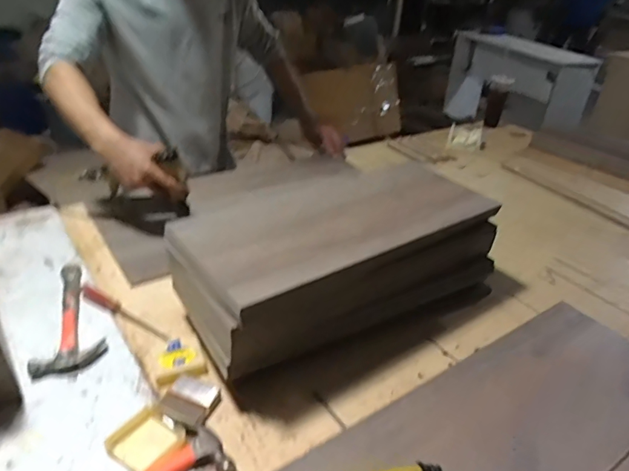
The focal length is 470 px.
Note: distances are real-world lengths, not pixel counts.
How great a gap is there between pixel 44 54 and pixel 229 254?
2.094 ft

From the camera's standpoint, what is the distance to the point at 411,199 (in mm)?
842

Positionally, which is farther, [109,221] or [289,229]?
[109,221]

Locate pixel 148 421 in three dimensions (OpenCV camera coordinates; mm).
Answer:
(-220, 248, 628)

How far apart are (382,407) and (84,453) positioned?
0.397 meters

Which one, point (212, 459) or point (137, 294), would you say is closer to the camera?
point (212, 459)

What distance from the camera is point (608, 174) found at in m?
1.454

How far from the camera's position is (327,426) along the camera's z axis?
63.9 centimetres

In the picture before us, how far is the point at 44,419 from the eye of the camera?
630 millimetres

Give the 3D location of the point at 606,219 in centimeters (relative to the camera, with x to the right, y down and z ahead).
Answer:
(76.7, -4.0, 120.9)

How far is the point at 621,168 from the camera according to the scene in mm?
1472

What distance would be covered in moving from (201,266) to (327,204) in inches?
10.43

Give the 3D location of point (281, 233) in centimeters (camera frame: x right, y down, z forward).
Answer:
(-5.0, -0.3, 73.4)

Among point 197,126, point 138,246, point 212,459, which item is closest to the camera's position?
point 212,459

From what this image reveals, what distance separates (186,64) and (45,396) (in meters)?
0.795

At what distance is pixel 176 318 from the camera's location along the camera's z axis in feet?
2.635

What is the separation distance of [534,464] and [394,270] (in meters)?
0.336

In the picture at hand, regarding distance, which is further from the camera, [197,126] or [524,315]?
[197,126]

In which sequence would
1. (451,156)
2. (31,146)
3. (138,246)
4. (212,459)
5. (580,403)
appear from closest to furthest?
1. (212,459)
2. (580,403)
3. (138,246)
4. (451,156)
5. (31,146)

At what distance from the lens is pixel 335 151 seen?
1427mm

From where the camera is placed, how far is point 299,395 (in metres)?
0.692

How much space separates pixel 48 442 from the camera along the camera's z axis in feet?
1.982

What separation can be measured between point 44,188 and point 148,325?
159.8 cm
